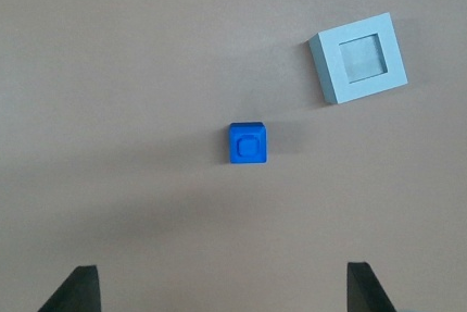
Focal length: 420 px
distance from the small bright-blue plastic block located at (247, 142) to the light blue cube located at (357, 58) in inches? Just the number.
6.8
Judging by the image, how wide do you think the small bright-blue plastic block is in inches? Just the number.
1.8
